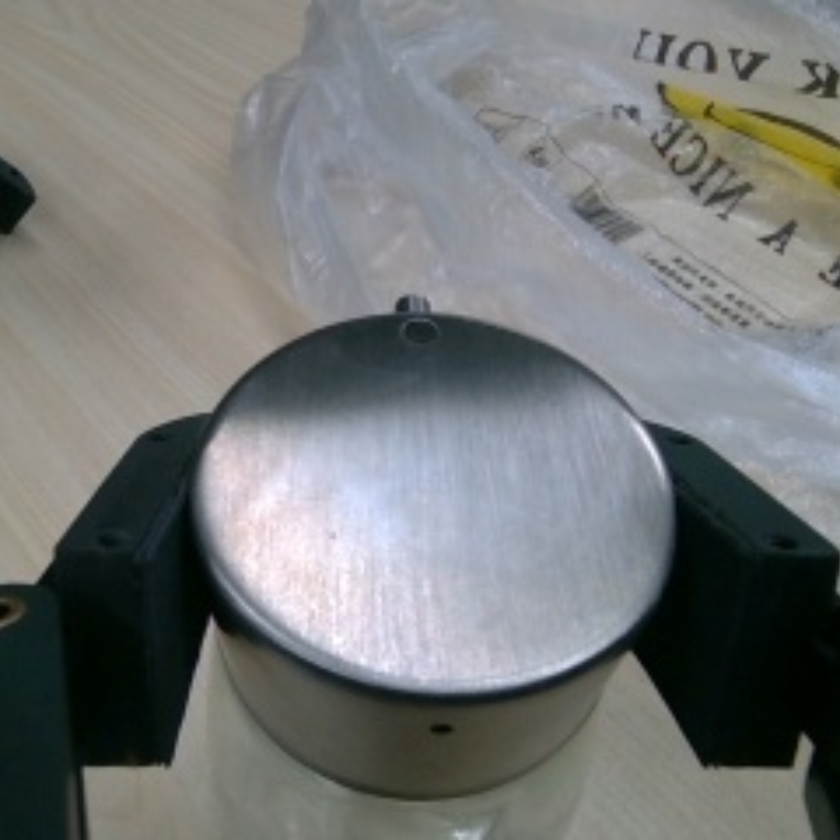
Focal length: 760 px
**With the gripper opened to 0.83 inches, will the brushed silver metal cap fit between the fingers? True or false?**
False.

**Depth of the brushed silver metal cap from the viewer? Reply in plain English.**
Approximately 2.9 inches.

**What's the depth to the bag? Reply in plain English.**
About 12.2 inches from the camera.

